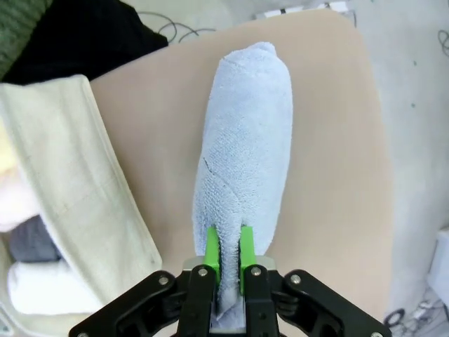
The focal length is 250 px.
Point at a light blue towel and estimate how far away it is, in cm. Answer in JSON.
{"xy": [247, 136], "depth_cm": 15.7}
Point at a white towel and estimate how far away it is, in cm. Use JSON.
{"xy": [47, 288], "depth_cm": 24.6}
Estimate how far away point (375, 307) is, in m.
0.35
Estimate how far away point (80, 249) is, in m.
0.18
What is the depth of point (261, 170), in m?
0.16
